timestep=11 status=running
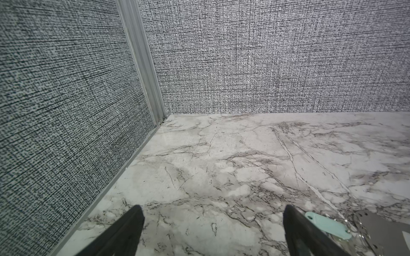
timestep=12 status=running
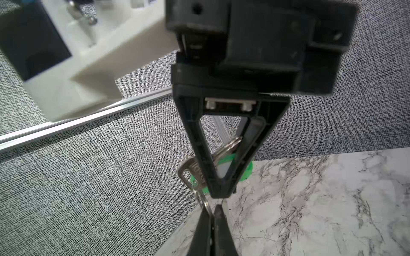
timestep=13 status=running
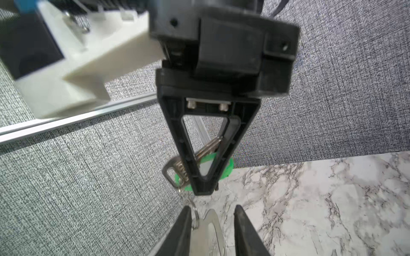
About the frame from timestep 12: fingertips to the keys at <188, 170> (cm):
left 1.6 / up 1.5 / forward 2.2
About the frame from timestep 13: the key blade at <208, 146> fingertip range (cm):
4.5
